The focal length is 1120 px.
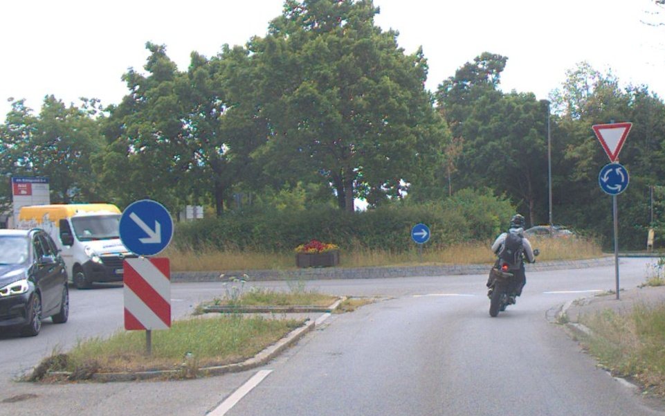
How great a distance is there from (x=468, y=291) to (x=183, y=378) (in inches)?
671

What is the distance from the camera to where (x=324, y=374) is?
12.0 meters

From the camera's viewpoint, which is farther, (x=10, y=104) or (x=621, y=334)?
(x=10, y=104)

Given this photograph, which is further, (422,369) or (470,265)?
(470,265)

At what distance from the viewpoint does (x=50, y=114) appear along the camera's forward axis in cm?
6247

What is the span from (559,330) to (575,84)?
50.9m

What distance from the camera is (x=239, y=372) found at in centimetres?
1216

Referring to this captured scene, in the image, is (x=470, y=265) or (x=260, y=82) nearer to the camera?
(x=470, y=265)

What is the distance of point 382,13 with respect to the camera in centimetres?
3974

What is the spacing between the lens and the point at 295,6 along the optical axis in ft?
131

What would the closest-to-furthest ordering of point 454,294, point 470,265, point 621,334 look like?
point 621,334
point 454,294
point 470,265

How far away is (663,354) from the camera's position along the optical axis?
1272 centimetres

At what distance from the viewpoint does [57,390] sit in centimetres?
1123

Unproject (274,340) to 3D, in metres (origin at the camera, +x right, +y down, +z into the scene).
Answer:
(-0.77, 1.69, 15.09)

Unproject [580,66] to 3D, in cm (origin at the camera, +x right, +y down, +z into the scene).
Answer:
(1473, -805, 6553)

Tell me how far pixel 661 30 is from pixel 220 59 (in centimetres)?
2996

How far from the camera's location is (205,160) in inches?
1737

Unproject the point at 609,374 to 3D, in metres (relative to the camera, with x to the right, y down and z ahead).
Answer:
(3.02, 1.73, 11.97)

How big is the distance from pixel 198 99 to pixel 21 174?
26551 mm

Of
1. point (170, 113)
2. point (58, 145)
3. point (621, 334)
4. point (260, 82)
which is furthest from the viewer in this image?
point (58, 145)

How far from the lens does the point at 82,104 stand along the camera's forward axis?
226 feet

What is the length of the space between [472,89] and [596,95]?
14.9m

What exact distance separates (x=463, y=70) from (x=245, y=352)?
222 feet
